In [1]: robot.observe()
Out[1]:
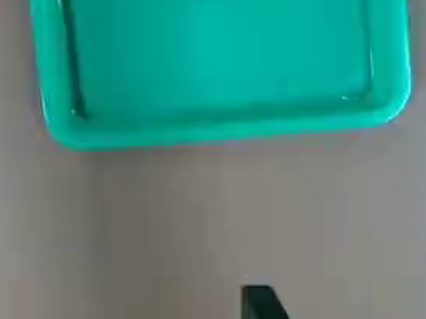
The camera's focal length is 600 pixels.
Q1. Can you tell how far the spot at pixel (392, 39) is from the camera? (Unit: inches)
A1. 22.3

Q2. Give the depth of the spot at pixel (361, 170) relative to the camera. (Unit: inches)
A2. 23.9

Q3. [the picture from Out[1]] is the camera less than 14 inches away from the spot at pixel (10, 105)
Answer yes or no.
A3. no

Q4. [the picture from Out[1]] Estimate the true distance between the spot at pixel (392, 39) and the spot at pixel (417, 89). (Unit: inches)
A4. 2.2

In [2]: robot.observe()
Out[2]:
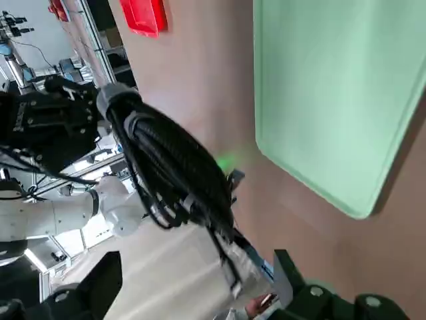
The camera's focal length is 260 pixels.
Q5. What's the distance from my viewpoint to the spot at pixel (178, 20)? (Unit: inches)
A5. 26.2

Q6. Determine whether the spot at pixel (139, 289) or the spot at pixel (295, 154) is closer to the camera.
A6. spot at pixel (295, 154)

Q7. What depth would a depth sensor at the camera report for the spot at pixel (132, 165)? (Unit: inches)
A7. 9.0

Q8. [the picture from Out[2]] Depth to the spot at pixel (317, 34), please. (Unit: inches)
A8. 13.4

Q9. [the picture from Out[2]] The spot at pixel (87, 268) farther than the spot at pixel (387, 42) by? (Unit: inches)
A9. 51.5

